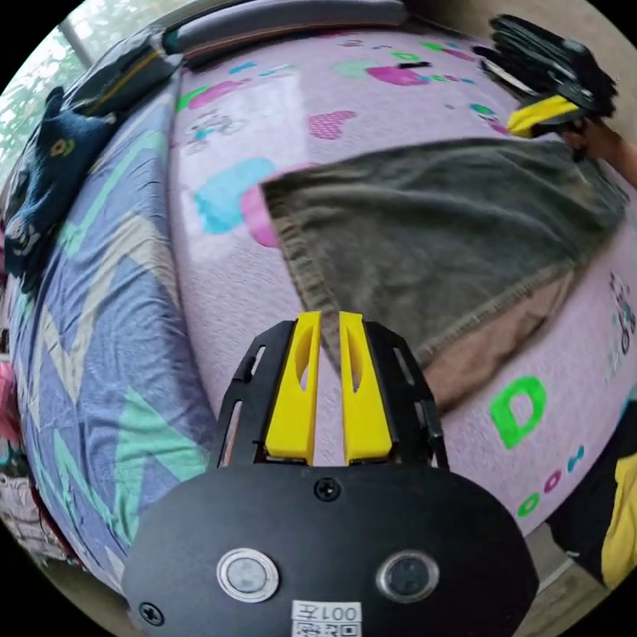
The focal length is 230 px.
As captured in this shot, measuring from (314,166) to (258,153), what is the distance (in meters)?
0.119

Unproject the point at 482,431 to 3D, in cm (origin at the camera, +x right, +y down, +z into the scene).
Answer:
(21.0, 15.0, 22.2)

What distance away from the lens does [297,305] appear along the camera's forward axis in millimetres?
279

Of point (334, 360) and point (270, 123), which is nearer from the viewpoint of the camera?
point (334, 360)

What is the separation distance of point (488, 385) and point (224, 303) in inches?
14.48

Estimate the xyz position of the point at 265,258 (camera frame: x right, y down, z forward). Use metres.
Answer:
(-0.073, -0.080, 0.296)

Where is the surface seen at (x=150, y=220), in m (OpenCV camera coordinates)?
(-0.259, -0.146, 0.273)

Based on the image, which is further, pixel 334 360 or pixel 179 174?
pixel 179 174

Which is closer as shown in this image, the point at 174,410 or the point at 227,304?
the point at 174,410

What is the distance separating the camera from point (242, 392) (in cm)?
8.1

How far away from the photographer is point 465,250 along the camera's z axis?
26.1 centimetres

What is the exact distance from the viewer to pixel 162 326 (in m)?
0.241

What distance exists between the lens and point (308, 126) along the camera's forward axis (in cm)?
33.6

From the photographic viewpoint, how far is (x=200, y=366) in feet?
0.920

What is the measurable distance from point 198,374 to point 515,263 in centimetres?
48.0

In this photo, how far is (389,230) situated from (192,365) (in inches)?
12.26

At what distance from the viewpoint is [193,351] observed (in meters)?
0.285

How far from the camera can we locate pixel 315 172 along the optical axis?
1.011ft

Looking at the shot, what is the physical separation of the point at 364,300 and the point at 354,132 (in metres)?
0.321

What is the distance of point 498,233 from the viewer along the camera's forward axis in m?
0.260
